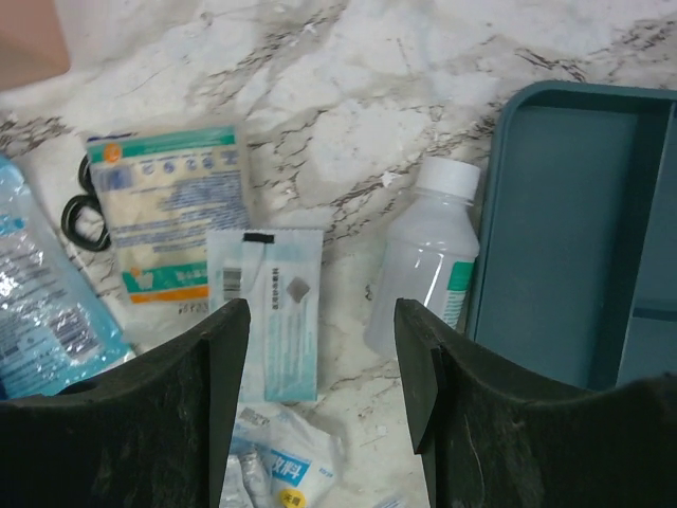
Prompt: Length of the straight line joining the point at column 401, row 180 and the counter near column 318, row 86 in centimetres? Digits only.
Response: 6.8

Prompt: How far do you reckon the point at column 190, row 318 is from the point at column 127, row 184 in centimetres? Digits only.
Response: 8.1

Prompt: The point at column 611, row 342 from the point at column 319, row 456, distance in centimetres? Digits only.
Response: 17.2

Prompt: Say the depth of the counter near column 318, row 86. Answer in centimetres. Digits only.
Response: 22.7

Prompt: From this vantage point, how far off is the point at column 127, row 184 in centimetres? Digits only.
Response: 21.2

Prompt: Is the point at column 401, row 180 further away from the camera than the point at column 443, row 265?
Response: Yep

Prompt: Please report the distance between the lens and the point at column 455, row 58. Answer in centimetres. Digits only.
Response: 21.9

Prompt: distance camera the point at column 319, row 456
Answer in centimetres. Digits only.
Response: 23.8

